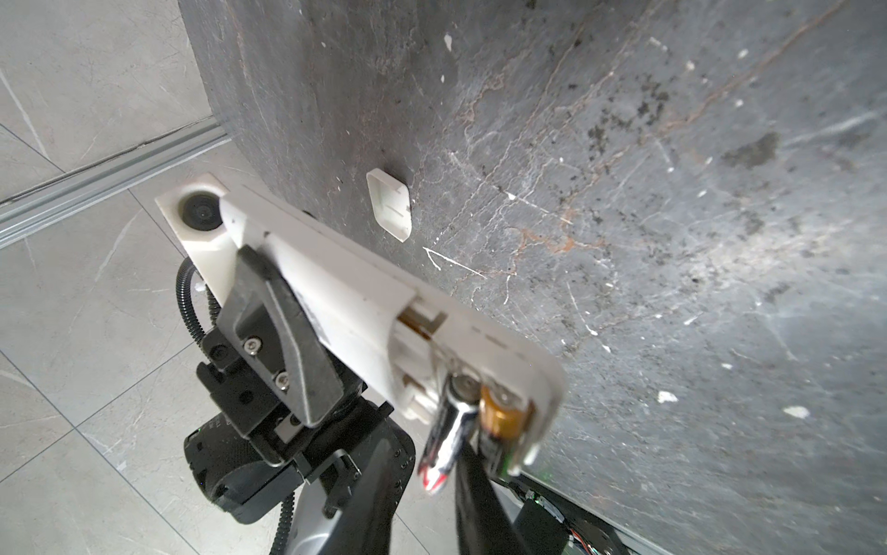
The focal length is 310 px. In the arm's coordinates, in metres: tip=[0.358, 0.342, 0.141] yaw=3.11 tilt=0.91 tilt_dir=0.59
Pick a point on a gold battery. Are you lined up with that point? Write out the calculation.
Gold battery: pixel (501, 417)
Spot straight below the gripper: (613, 232)
Offset right in the image ≈ 0.011 m (as if seen from straight overhead; perspective puts the point's pixel left of the landing spot)
Offset up in the image ≈ 0.041 m (as if seen from straight overhead; perspective puts the point's pixel below the landing spot)
Image right, in the arm's axes = (cos(yaw), sin(yaw)) = (cos(3.11), sin(3.11)) = (-1.000, 0.032)
Image up, in the arm's axes = (-sin(yaw), cos(yaw)) = (-0.032, -1.000)
Move = offset right · image right + offset up · image up = 0.011 · (-1.000, 0.032) + 0.041 · (-0.032, -1.000) = (-0.012, -0.041) m
Target = tip + move = (0.358, 0.342) + (-0.012, -0.041) = (0.346, 0.301) m
Distance to move = √((-0.012)² + (-0.041)²) = 0.043 m
Lined up (within 0.02 m)? 0.043 ≥ 0.02, so no
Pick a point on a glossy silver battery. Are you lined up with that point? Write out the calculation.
Glossy silver battery: pixel (448, 433)
Spot straight below the gripper: (613, 232)
Offset right in the image ≈ 0.003 m
Offset up in the image ≈ 0.024 m (as if seen from straight overhead; perspective puts the point's pixel below the landing spot)
Image right, in the arm's axes = (cos(yaw), sin(yaw)) = (cos(3.11), sin(3.11)) = (-1.000, 0.032)
Image up, in the arm's axes = (-sin(yaw), cos(yaw)) = (-0.032, -1.000)
Move = offset right · image right + offset up · image up = 0.003 · (-1.000, 0.032) + 0.024 · (-0.032, -1.000) = (-0.004, -0.024) m
Target = tip + move = (0.358, 0.342) + (-0.004, -0.024) = (0.354, 0.318) m
Distance to move = √((-0.004)² + (-0.024)²) = 0.024 m
Lined up (within 0.02 m)? 0.024 ≥ 0.02, so no
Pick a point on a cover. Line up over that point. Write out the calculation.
Cover: pixel (389, 206)
Spot straight below the gripper: (613, 232)
Offset right in the image ≈ -0.157 m
Offset up in the image ≈ -0.077 m (as if seen from straight overhead; perspective puts the point's pixel above the landing spot)
Image right, in the arm's axes = (cos(yaw), sin(yaw)) = (cos(3.11), sin(3.11)) = (-1.000, 0.032)
Image up, in the arm's axes = (-sin(yaw), cos(yaw)) = (-0.032, -1.000)
Move = offset right · image right + offset up · image up = -0.157 · (-1.000, 0.032) + (-0.077) · (-0.032, -1.000) = (0.159, 0.072) m
Target = tip + move = (0.358, 0.342) + (0.159, 0.072) = (0.517, 0.414) m
Distance to move = √(0.159² + 0.072²) = 0.175 m
Lined up before moving (within 0.02 m)? 0.175 ≥ 0.02, so no
